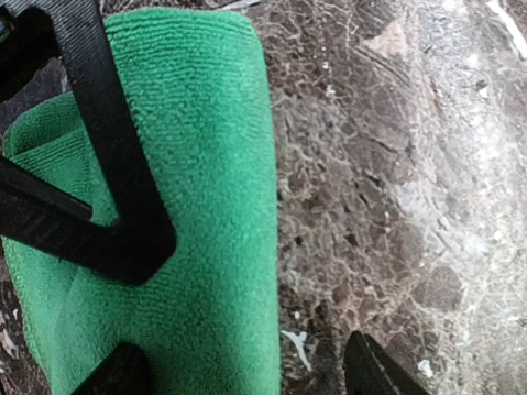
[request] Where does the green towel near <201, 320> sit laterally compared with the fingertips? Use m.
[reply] left: 0.011
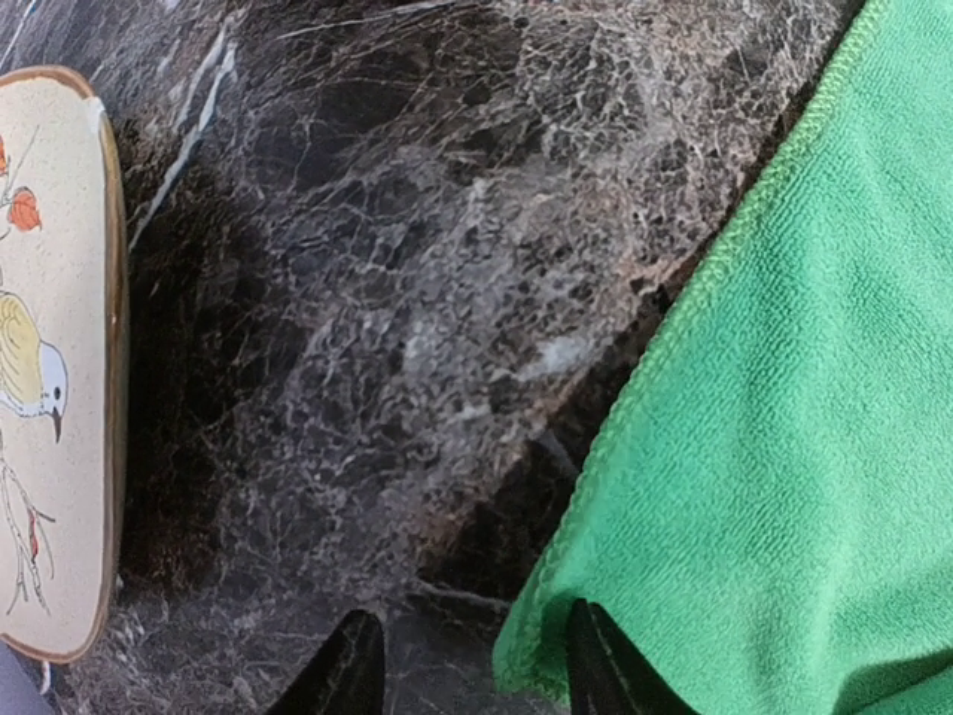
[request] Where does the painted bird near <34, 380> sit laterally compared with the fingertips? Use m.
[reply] left: 0.134
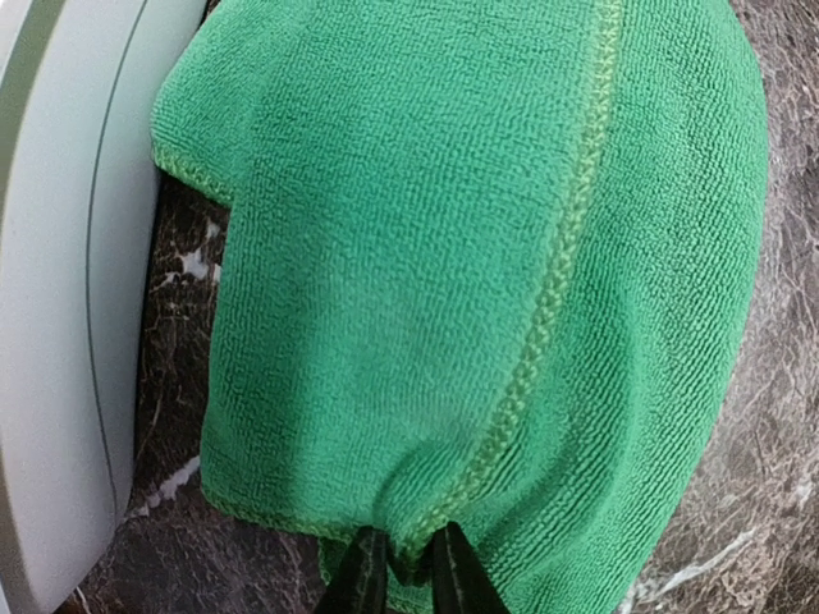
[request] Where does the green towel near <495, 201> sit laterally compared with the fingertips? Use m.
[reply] right: 0.016
